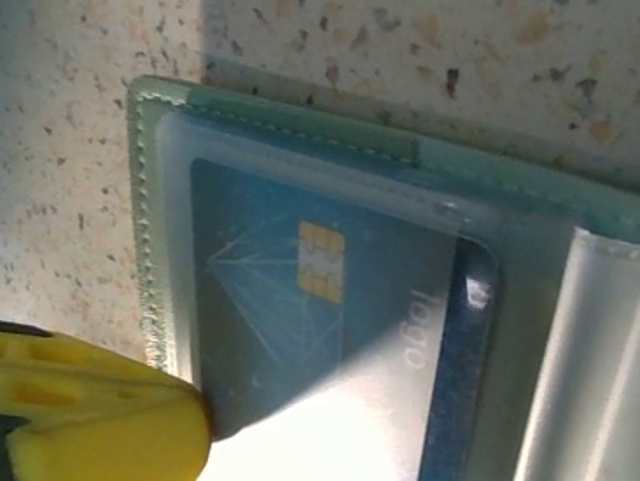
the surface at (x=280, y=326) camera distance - 10.8 centimeters
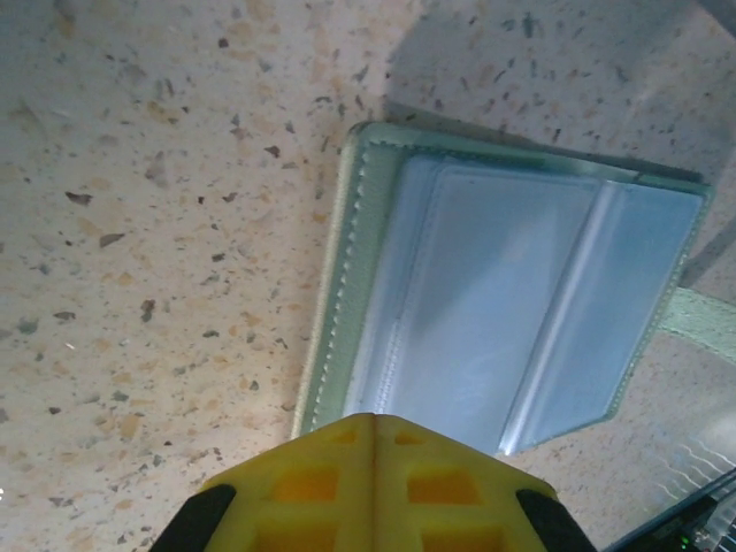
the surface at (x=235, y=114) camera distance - 7.3 centimeters
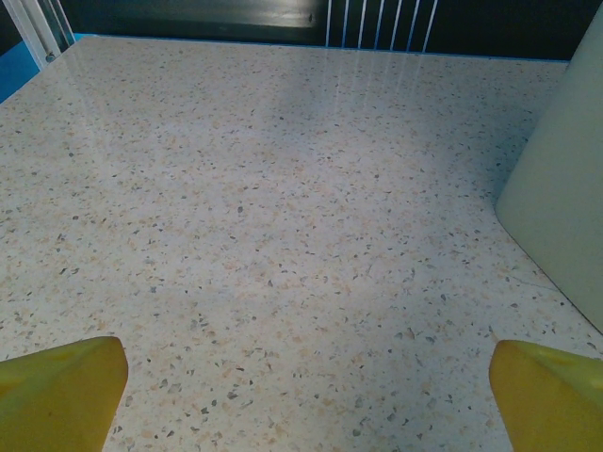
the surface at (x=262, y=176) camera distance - 25.0 centimeters
